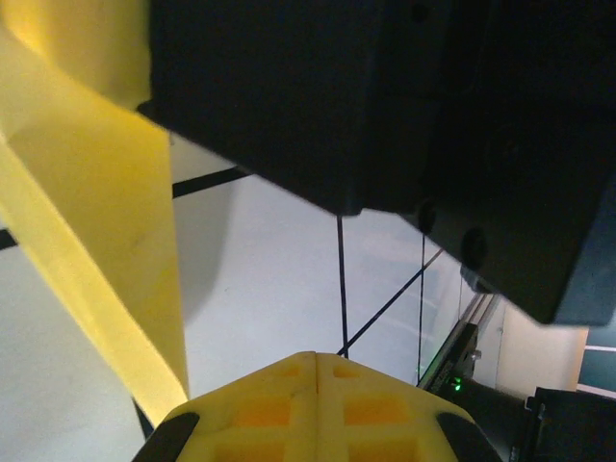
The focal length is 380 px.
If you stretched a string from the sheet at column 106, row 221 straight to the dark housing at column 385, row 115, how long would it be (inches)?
2.6 inches.
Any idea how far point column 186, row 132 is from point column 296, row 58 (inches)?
0.7 inches.
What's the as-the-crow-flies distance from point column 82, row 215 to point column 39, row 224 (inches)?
0.3 inches.
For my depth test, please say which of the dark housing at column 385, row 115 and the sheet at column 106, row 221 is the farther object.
The sheet.
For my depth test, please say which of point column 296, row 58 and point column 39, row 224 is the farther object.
Point column 39, row 224.
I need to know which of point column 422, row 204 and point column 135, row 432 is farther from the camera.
Point column 135, row 432.
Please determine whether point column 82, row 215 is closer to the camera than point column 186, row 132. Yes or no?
No.
